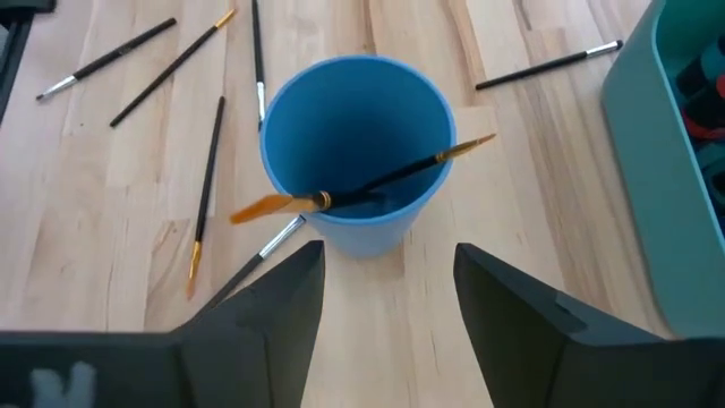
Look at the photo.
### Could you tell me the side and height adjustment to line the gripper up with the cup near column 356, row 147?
1.3cm left; 0.9cm up

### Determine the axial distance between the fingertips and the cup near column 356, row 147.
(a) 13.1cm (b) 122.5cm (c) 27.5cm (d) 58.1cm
(a)

